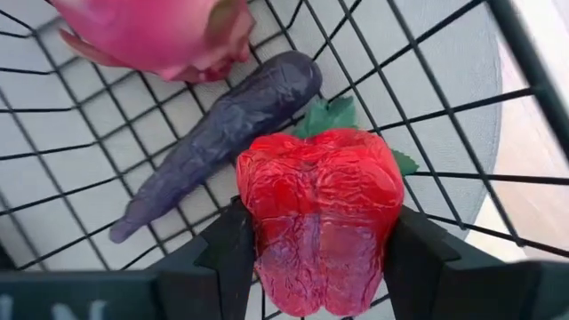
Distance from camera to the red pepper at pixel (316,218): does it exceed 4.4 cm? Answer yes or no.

Yes

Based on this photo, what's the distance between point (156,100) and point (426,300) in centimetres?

19.2 cm

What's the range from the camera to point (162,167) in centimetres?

16.8 cm

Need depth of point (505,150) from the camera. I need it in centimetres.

19.0 cm

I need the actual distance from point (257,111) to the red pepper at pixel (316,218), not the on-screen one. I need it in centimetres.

8.6 cm

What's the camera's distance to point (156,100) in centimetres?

19.8 cm

